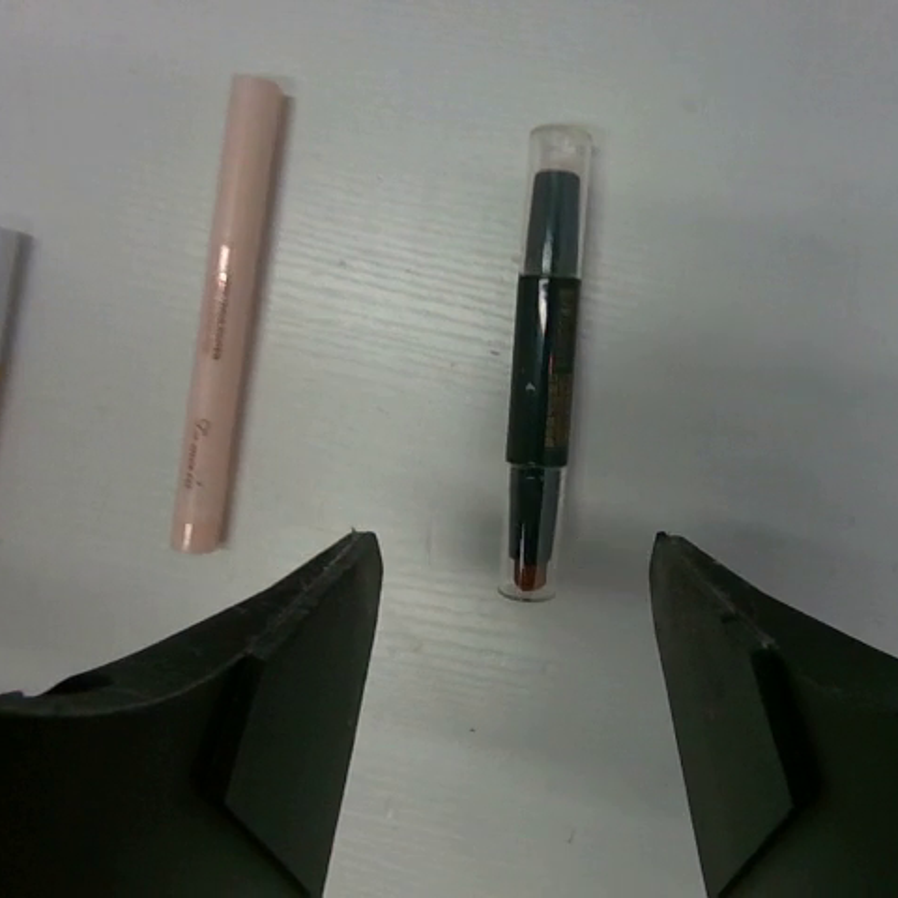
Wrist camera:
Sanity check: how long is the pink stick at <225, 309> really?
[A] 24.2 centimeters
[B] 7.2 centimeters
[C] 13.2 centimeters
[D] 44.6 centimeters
[C]
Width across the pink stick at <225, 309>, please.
1.4 centimeters
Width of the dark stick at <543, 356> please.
1.6 centimeters
